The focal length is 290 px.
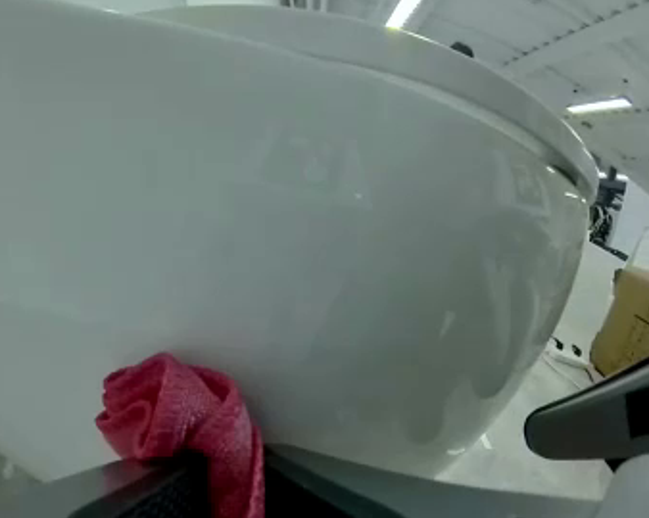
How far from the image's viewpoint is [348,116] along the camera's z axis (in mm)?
87

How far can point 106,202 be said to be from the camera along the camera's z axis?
0.260ft

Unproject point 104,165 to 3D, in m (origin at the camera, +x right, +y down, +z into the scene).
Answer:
(-0.070, -0.035, 0.077)

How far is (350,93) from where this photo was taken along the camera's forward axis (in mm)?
85

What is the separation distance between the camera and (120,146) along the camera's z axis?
77 mm

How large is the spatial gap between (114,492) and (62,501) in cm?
1.3

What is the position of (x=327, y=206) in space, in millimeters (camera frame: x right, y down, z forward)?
(1, -21, 118)

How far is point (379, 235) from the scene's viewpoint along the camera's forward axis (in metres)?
0.123

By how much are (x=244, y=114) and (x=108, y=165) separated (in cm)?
4.8

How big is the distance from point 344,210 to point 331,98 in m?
0.045

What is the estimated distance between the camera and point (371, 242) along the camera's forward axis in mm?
123

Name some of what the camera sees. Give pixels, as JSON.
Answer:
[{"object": "red cloth", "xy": [233, 488]}]

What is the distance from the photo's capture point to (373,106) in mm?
87

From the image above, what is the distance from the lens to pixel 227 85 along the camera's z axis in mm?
80

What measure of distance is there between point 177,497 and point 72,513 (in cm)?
3.5
